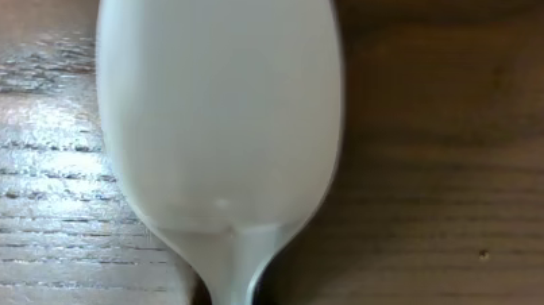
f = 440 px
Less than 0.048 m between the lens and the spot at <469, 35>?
No

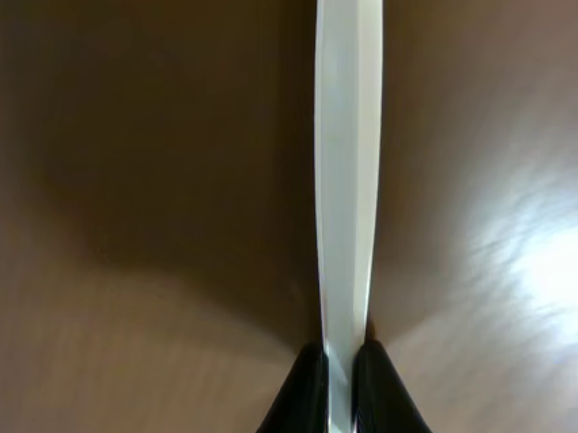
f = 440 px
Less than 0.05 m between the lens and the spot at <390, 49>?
No

